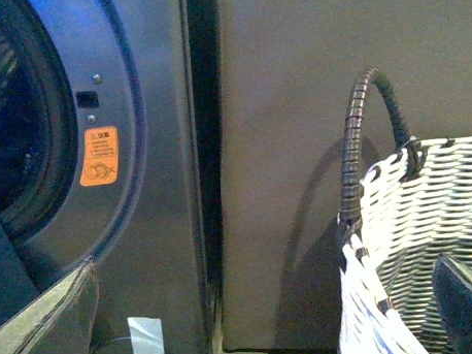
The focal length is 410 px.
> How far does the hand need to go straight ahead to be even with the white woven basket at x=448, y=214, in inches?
Roughly 10.4 inches
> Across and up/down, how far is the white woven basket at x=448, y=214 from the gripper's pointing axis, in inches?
Right by 8.7 inches / down by 6.7 inches
